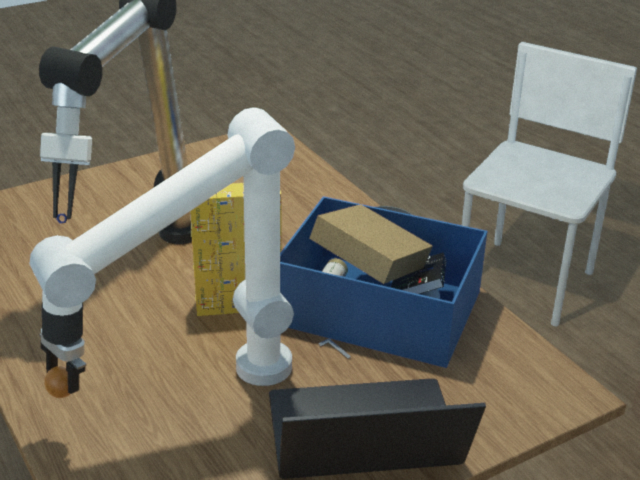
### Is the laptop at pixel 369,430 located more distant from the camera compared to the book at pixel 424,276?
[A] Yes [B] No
B

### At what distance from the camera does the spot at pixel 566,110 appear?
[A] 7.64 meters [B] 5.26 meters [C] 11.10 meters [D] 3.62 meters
D

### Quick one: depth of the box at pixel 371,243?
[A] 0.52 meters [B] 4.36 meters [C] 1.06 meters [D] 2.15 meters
D

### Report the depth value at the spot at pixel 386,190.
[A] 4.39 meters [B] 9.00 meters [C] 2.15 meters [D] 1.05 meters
A

